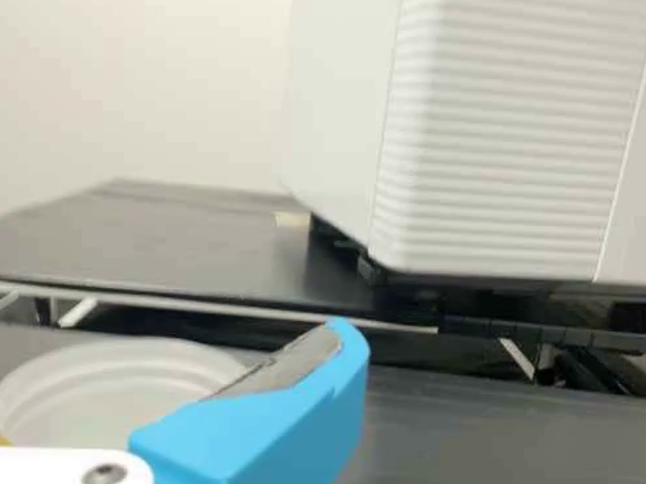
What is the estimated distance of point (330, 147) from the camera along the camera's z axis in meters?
0.48

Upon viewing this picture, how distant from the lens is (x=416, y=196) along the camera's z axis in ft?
1.08

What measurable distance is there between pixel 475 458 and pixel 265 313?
0.20 metres

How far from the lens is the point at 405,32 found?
0.33 metres

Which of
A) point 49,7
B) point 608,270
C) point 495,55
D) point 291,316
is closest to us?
point 495,55

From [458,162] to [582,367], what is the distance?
40.1cm

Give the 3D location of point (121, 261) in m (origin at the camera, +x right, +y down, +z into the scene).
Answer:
(-0.159, 0.015, 0.462)

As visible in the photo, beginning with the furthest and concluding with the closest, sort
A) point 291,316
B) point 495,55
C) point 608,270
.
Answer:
point 291,316 > point 608,270 > point 495,55

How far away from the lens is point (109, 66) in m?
1.06

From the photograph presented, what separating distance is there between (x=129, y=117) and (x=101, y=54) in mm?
116

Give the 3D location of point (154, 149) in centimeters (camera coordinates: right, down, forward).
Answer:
(-31.2, -17.2, 109.4)

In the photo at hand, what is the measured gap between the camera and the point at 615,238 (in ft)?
1.16

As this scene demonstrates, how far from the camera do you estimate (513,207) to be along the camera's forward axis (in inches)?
13.36

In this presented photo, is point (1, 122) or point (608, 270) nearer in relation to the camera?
point (608, 270)

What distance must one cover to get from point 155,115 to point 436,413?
944mm

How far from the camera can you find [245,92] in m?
1.07

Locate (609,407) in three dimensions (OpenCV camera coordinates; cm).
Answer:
(13.5, 7.8, 28.6)

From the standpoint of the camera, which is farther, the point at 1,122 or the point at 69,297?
the point at 1,122

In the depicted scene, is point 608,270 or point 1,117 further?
point 1,117

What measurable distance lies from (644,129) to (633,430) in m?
0.17

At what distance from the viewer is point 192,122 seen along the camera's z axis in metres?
1.08

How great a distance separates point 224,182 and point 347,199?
719 millimetres

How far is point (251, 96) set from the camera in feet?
3.53
